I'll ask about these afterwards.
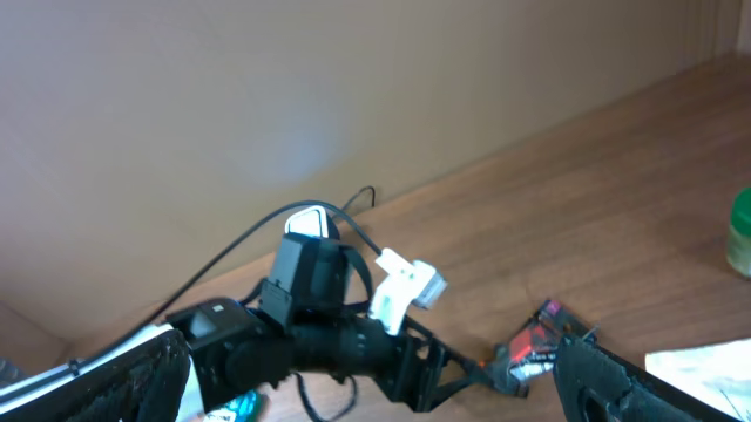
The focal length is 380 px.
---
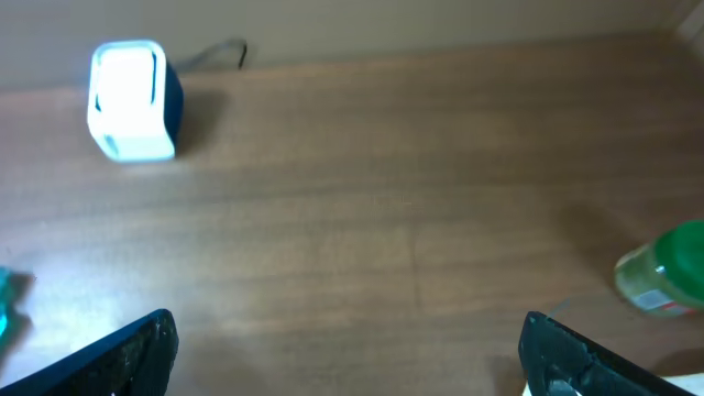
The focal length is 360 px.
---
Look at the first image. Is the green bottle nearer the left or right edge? Right.
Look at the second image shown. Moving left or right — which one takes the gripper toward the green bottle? Right.
